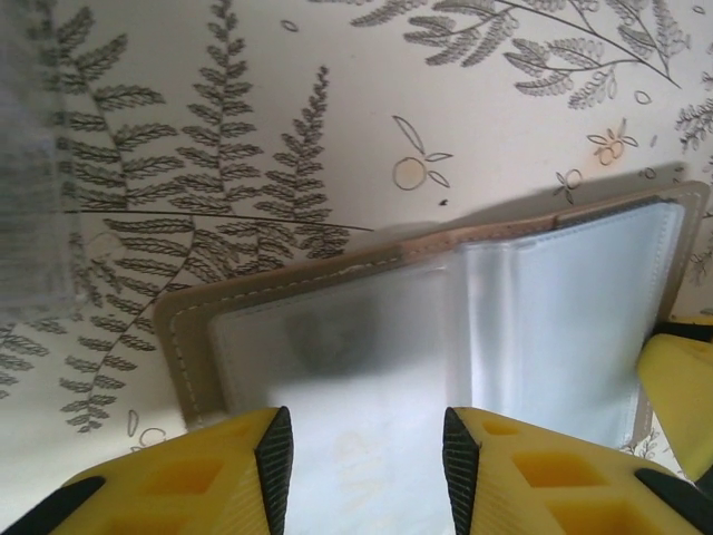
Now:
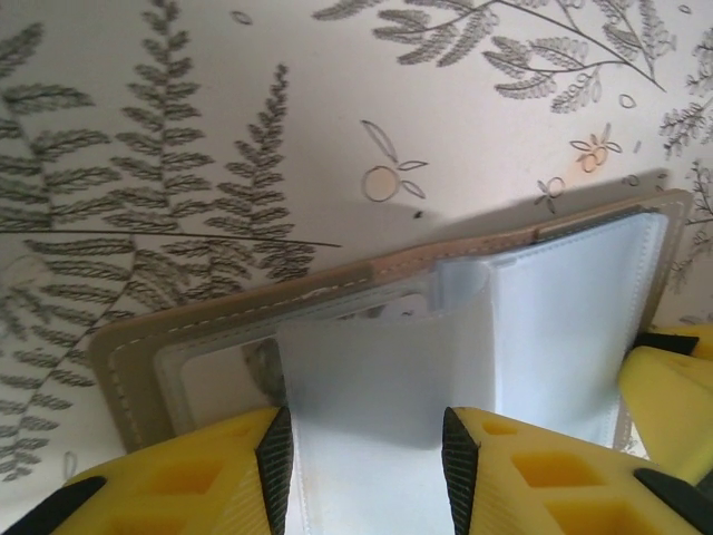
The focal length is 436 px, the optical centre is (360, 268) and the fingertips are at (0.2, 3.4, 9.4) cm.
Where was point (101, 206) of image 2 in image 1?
[167, 190]
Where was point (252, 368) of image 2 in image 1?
[293, 339]
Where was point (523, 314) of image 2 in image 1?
[542, 297]
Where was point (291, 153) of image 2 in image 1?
[330, 145]
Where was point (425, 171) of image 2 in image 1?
[449, 162]
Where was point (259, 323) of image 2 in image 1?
[300, 297]
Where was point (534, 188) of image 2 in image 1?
[552, 180]
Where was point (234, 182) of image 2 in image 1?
[280, 170]
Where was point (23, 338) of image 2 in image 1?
[100, 305]
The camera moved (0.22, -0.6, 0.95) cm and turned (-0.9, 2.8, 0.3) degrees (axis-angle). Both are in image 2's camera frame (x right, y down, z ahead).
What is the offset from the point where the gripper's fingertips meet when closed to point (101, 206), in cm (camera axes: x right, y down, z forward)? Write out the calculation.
Match in image 1: (167, 190)
Lens distortion: small
Corrected for the turn = (167, 190) rotated by (0.9, -2.8, -0.3) degrees = (140, 182)
Disparity in x = 140 − 101 = 39 px
Pixels from centre = 140 − 360 = -220 px
Depth = (focal length × move right − pixels from centre × move ahead) ÷ disparity = (436 × 0.22 − (-220) × 0.95) ÷ 39 = (95.92 − (-209)) ÷ 39 = 304.92 ÷ 39 = 7.8 cm
Right of the camera = (x − centre x) × depth ÷ focal length = (101 − 360) × 7.8 ÷ 436 = -4.6 cm
Down from the camera = (y − centre y) × depth ÷ focal length = (206 − 268) × 7.8 ÷ 436 = -1.1 cm
From the fingertips = (right, down, depth) − fingertips = (-4.6, -1.1, 7.8) − (0.2, 3.4, 9.4) = (-4.8, -4.5, -1.6) cm
Would the fingertips close on that exact spot? no
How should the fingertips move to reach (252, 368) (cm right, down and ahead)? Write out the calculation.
Match in image 1: (293, 339)
Lens distortion: small
Corrected for the turn = (293, 339) rotated by (0.9, -2.8, -0.3) degrees = (272, 333)
Disparity in y = 333 − 368 = -35 px
Pixels from centre = 333 − 268 = 65 px
Depth = (focal length × move down − pixels from centre × move ahead) ÷ disparity = (436 × (-0.6) − 65 × 0.95) ÷ (-35) = (-261.6 − 61.75) ÷ (-35) = -323.35 ÷ (-35) = 9.2 cm
Right of the camera = (x − centre x) × depth ÷ focal length = (252 − 360) × 9.2 ÷ 436 = -2.3 cm
Down from the camera = (y − centre y) × depth ÷ focal length = (368 − 268) × 9.2 ÷ 436 = 2.1 cm
From the fingertips = (right, down, depth) − fingertips = (-2.3, 2.1, 9.2) − (0.2, 3.4, 9.4) = (-2.5, -1.3, -0.2) cm
Would the fingertips close on that exact spot? maybe
